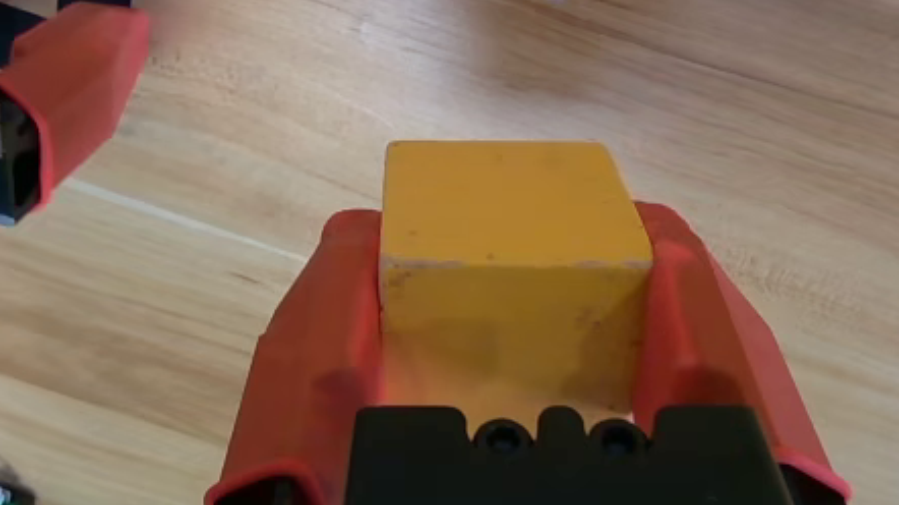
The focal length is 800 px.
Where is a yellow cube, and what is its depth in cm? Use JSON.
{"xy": [513, 243], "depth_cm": 12.3}
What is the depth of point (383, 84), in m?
0.214
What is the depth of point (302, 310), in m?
0.114
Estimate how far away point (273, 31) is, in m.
0.210
